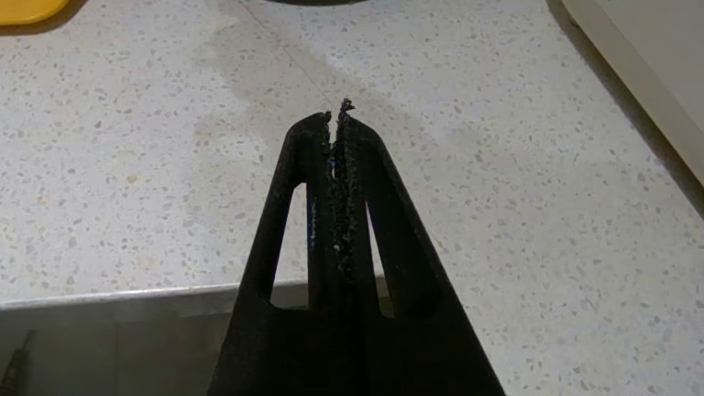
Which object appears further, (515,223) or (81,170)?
(515,223)

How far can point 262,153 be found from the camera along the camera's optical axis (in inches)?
12.39

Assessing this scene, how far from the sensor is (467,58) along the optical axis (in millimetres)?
369

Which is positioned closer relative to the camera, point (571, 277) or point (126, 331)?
point (126, 331)

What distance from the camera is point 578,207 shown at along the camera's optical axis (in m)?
0.337

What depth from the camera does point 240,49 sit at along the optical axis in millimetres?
344

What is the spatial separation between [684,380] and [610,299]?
1.81 inches

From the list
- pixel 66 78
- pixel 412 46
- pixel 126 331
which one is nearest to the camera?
pixel 126 331

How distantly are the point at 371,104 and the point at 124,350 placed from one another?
186mm

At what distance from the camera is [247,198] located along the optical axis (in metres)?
0.301

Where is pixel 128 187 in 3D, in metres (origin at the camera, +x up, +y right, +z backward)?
(0.005, -0.114, -0.293)

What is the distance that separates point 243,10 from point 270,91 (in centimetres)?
6.4

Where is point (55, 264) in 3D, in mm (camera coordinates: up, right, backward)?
(-32, -141, -269)

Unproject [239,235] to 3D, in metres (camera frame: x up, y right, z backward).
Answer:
(-0.018, -0.056, -0.292)

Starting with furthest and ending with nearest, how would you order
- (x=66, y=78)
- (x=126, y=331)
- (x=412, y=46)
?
(x=412, y=46)
(x=66, y=78)
(x=126, y=331)

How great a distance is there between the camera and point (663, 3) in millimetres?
317

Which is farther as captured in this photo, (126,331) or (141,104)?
(141,104)

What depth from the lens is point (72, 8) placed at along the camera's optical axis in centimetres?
34.0

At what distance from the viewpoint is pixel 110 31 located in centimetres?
33.6

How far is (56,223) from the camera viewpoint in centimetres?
27.8

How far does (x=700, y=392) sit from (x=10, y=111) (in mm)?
372

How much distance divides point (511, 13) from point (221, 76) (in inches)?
7.59

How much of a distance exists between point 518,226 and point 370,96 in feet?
0.350
